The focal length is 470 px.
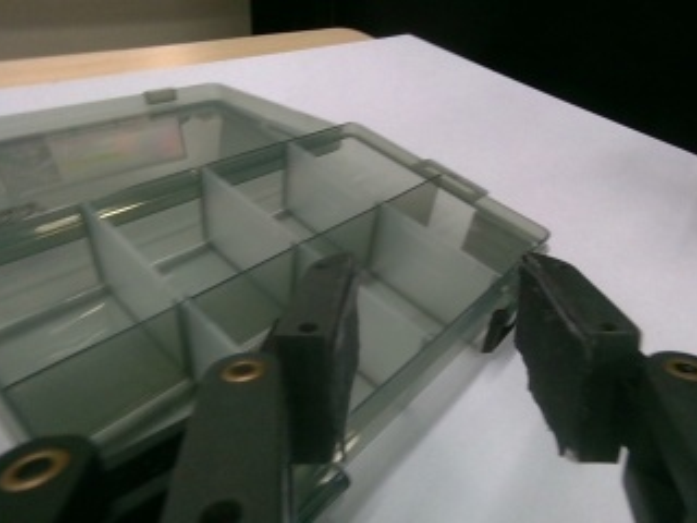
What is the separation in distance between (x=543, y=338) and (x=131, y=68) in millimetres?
434

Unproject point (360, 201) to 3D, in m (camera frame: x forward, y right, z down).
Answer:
(0.219, 0.006, -0.028)

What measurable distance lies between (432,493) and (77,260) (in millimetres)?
159

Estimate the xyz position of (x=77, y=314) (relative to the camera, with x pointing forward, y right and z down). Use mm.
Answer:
(192, -104, 21)

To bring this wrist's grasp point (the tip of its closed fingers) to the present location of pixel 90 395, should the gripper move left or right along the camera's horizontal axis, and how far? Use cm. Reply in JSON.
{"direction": "left", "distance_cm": 9.5}

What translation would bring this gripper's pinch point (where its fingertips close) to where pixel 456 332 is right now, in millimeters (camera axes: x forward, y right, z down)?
(50, 17, 17)

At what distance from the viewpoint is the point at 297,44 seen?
1.764 ft

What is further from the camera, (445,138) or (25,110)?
(445,138)

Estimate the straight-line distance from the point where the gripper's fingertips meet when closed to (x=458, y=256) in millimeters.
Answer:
84

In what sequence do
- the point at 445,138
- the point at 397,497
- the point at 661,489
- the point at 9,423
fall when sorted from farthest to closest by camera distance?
the point at 445,138
the point at 397,497
the point at 9,423
the point at 661,489

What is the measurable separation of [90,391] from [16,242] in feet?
0.21

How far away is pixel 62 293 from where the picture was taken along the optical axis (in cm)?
19.6

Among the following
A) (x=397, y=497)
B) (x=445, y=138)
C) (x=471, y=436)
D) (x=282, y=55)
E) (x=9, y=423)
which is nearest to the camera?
(x=9, y=423)

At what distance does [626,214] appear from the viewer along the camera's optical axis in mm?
317

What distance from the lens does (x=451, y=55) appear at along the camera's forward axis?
1.763 feet

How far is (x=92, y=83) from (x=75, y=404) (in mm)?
286

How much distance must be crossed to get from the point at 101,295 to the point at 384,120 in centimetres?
25.2

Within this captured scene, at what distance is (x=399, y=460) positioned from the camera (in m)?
0.16

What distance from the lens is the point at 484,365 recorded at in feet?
0.66

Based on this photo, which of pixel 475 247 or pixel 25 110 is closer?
pixel 475 247

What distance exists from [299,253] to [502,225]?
0.343 feet

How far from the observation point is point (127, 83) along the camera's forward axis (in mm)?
357

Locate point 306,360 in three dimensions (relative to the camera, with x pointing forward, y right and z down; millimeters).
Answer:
(68, -6, 14)

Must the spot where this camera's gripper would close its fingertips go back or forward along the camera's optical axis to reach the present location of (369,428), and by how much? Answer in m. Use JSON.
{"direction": "forward", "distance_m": 0.030}

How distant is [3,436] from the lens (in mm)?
156

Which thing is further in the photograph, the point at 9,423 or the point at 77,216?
the point at 77,216

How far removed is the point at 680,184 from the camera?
369 millimetres
